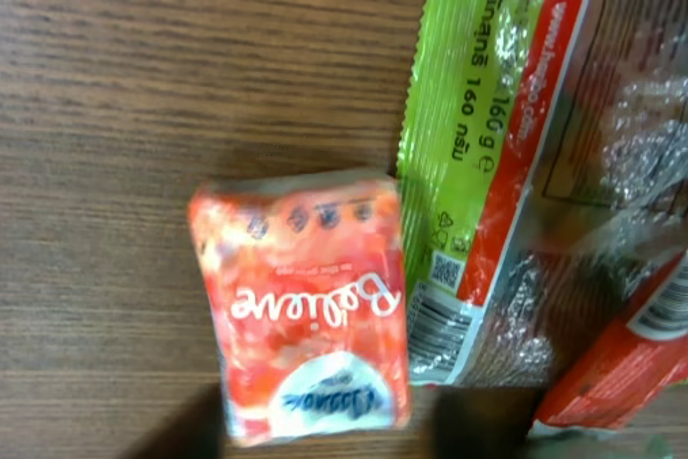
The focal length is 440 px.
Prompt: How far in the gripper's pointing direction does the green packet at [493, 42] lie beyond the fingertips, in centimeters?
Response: 4.9 cm forward.

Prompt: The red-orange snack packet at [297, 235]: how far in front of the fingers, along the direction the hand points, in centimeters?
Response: The red-orange snack packet at [297, 235] is 2.4 cm ahead.

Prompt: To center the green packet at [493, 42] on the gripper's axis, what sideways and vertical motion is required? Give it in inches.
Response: Aligning the claw with the green packet at [493, 42] in the tool frame takes 1.6 in right and 2.8 in up.

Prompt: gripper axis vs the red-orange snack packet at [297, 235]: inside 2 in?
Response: yes

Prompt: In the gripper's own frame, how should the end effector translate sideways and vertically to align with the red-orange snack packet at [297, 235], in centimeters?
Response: The sideways and vertical offset from the gripper's axis to the red-orange snack packet at [297, 235] is 0.7 cm left and 2.9 cm up.

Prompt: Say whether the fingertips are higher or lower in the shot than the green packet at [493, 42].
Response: The fingertips are lower in the shot.

